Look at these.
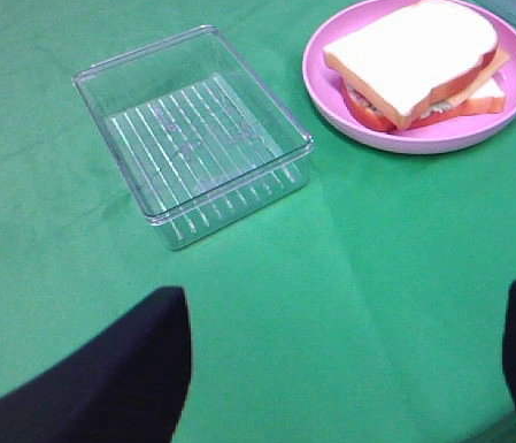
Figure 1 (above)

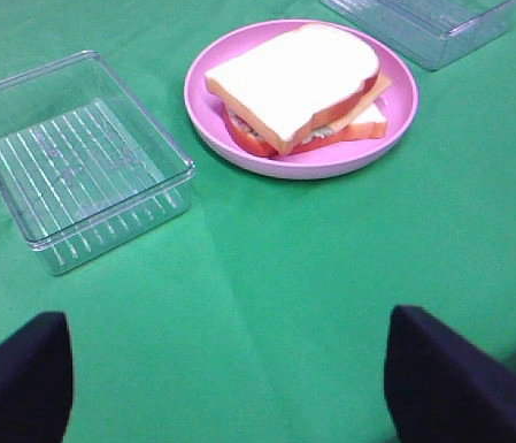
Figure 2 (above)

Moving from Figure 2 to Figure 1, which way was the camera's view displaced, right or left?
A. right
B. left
B.
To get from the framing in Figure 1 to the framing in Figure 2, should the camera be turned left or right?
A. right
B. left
A.
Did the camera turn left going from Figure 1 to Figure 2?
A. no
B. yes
A.
